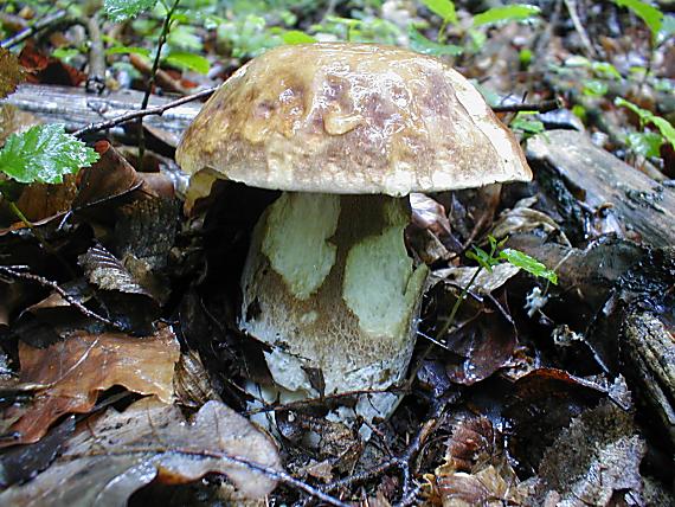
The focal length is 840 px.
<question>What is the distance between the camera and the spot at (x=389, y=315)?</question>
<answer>313 millimetres</answer>
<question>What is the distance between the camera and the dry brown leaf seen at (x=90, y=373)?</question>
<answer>267 millimetres</answer>
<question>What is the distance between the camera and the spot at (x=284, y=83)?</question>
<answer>270 millimetres</answer>
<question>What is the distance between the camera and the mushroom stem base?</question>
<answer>307 millimetres</answer>
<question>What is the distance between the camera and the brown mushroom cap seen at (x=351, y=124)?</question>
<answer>260 millimetres</answer>
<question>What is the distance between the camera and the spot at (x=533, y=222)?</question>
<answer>410 millimetres</answer>
